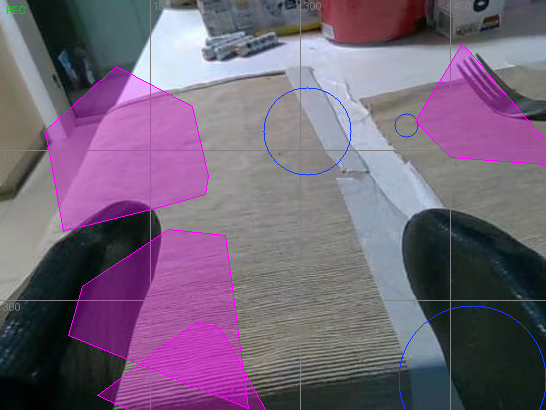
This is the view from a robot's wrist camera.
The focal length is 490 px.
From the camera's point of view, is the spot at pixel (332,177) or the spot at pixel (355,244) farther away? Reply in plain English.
The spot at pixel (332,177).

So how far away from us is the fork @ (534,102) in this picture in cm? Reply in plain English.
It's about 31 centimeters away.

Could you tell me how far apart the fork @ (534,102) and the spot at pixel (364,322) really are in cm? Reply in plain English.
My estimate is 21 centimeters.

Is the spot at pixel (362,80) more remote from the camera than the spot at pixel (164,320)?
Yes

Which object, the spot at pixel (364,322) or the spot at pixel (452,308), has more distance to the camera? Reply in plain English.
The spot at pixel (364,322) is the more distant one.

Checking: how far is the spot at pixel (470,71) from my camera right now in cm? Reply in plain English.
I'd estimate 37 centimeters.

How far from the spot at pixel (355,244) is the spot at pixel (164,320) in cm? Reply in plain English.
approx 9 centimeters

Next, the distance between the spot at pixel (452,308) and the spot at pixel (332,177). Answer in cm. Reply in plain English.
Looks like 20 centimeters.

